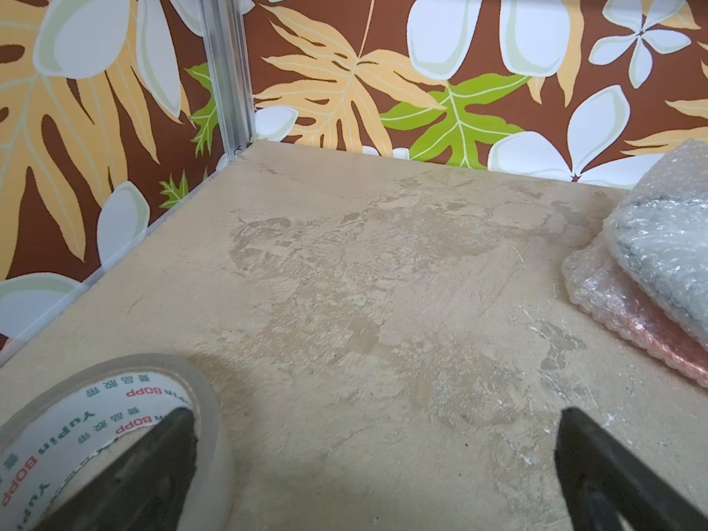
Q: Sideways adjustment for the tape roll (centimeters)?
A: From here, 13.1 cm to the left.
Q: Along the tool's pointing axis, how far past the tip is the tape roll (centimeters)?
A: 6.6 cm in the pointing direction.
